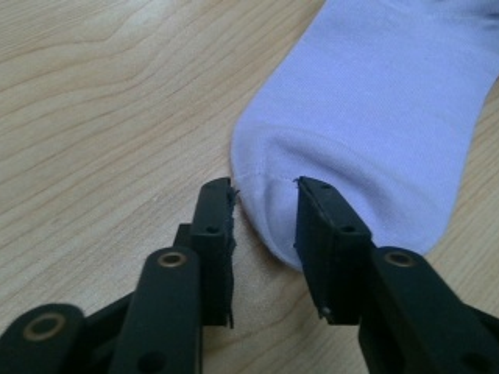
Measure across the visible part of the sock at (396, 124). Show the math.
Real size ≈ 8.2 cm
Endpoints: (276, 70), (465, 155)
Size in pixels = √((465 - 276)² + (155 - 70)²) = 207 px
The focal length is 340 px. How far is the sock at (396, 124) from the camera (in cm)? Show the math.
Distance from the camera = focal length · real size / size in pixels = 340 · 8.2 / 207 = 13.5 cm
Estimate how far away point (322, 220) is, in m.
0.077
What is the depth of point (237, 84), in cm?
13.9
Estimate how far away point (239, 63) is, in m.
0.144
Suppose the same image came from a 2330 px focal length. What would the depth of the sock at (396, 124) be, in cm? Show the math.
Distance from the camera = focal length · real size / size in pixels = 2330 · 8.2 / 207 = 92.3 cm
